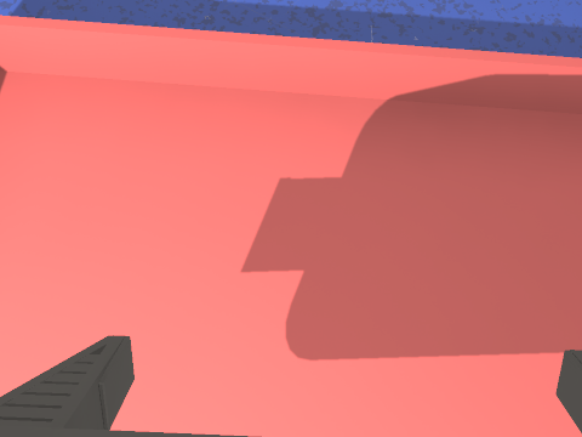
### How far back from the lens is the surface at [479, 418] in mm?
approx. 185 millimetres

### Estimate depth: the tray at [263, 227]. Give it in mm.
approx. 208 millimetres

### Find out if the surface at [474, 84] is farther than 100 millimetres from the camera
yes

### Estimate the real-world distance between the surface at [474, 84] and the tray at [263, 227]. Give it in mm.
approx. 104 millimetres

### I want to know how far the surface at [372, 157] is from the camera. Give it in mm.
approx. 224 millimetres

### I'm checking: the surface at [284, 157] further than 280 millimetres from the camera?
no

### Estimate how far from the lens the surface at [23, 33] is. Give it in mm.
approx. 210 millimetres

### At what distance from the camera does the surface at [167, 209] appear in mm?
approx. 209 millimetres

